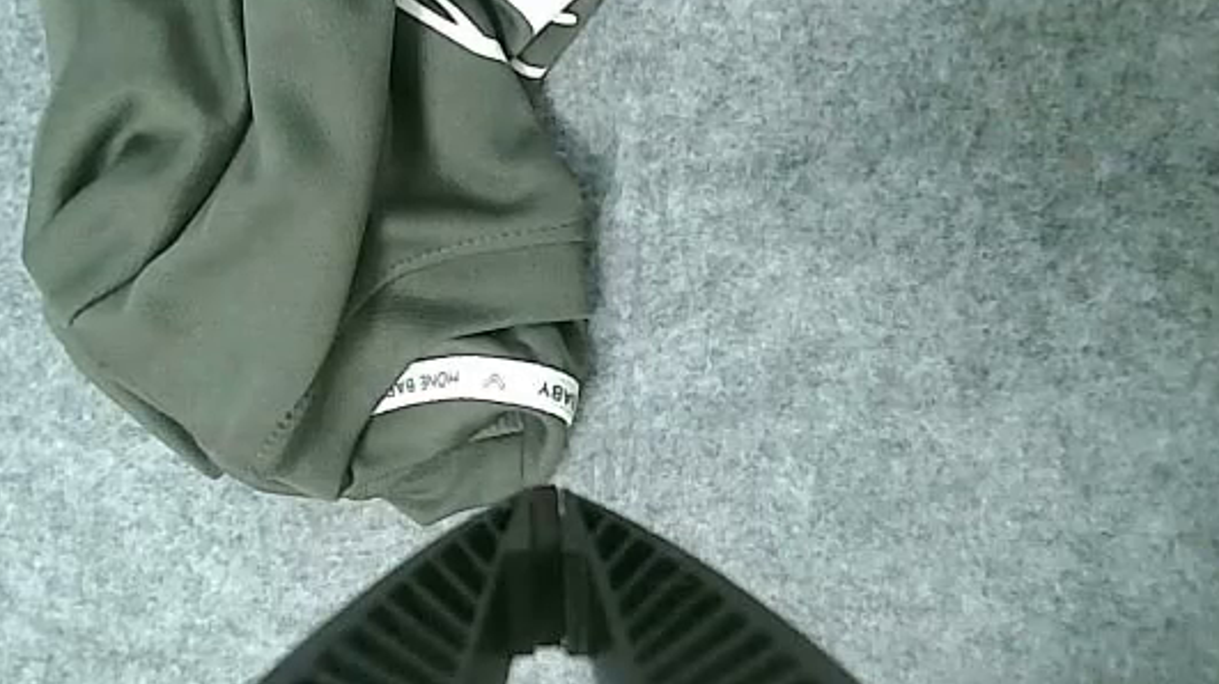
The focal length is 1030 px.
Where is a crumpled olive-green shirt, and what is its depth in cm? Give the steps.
Position in the image: (283, 157)
Endpoints: (35, 154), (563, 154)
Size in the image = 563 − 35 = 528 px
True size ≈ 11.3 cm
Distance = focal length × true size ÷ size in the image = 1030 × 11.3 ÷ 528 = 22.0 cm
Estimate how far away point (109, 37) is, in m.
0.214
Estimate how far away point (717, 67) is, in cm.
23.9
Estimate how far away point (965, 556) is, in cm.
24.3
